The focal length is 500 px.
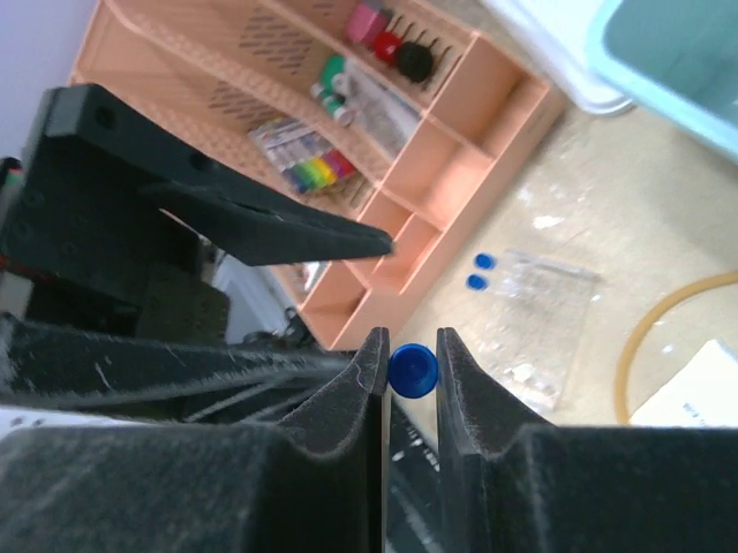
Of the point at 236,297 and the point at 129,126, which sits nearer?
the point at 129,126

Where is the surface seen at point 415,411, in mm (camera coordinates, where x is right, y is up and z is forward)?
(51, -146, 537)

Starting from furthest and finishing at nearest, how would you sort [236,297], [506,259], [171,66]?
[236,297] > [171,66] > [506,259]

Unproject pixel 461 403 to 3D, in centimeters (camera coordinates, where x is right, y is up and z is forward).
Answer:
(1.6, -2.2, 8.5)

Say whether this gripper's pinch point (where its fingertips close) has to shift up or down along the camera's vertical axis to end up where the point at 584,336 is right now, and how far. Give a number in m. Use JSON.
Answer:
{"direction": "down", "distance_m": 0.036}

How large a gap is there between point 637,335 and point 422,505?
0.277 meters

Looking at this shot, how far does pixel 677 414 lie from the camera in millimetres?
367

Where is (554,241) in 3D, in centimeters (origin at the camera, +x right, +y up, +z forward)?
(17.2, 3.3, 45.2)

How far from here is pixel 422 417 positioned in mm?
530

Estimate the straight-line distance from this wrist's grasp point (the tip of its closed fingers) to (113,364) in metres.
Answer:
0.091

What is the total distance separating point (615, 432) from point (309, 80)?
2.271 feet

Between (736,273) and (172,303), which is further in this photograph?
(736,273)

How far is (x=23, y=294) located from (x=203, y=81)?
1.623ft

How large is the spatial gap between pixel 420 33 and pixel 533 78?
191mm

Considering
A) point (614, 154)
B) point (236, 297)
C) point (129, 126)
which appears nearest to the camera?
point (129, 126)

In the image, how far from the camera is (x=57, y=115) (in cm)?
16.6

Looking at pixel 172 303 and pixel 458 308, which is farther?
pixel 458 308

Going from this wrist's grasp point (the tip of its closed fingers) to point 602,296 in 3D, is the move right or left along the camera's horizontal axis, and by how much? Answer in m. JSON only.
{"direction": "right", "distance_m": 0.190}

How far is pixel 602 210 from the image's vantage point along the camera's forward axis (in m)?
0.424

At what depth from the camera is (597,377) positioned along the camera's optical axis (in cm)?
41.3

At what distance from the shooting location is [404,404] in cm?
54.8

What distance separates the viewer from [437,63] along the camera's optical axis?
1.837 ft

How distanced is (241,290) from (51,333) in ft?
2.064

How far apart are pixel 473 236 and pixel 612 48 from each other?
0.237 metres

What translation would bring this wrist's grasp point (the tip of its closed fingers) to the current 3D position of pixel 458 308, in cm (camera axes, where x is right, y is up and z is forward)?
(8.0, -1.5, 36.6)

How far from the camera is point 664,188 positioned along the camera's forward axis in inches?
15.40

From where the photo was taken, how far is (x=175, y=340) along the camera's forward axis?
205mm
